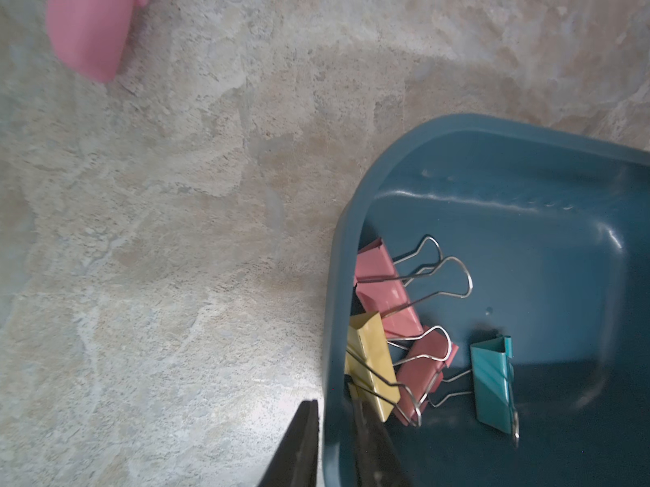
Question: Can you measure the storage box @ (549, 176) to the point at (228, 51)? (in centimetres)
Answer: 17.1 cm.

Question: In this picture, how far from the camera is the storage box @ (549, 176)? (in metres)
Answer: 0.138 m.

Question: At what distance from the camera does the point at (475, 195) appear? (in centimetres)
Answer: 15.3 cm.

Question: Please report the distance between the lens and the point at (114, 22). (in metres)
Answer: 0.110 m.

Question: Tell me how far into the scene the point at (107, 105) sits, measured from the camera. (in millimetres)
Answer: 126 mm.

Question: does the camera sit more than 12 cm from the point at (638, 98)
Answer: Yes.

